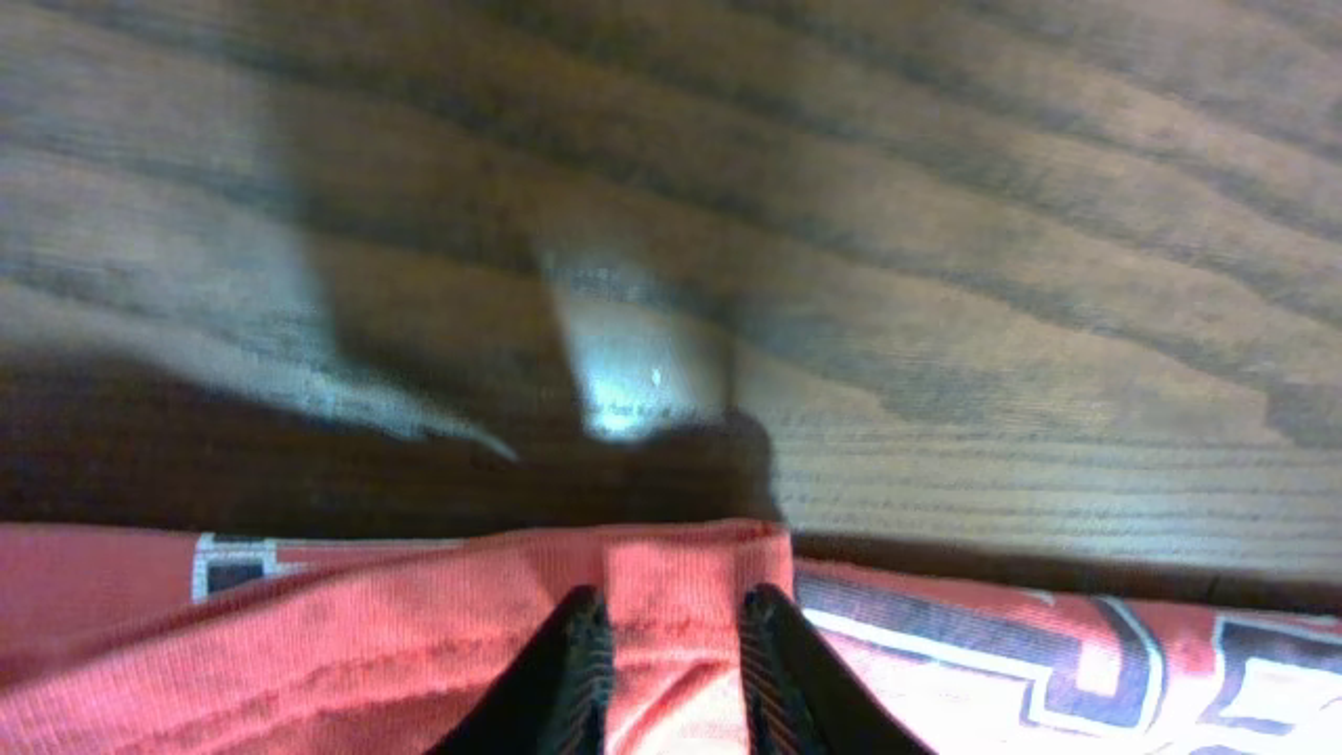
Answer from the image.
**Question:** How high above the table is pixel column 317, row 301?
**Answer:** 0.0 centimetres

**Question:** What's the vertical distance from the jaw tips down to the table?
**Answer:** 2.1 centimetres

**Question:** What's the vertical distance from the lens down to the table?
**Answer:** 9.2 centimetres

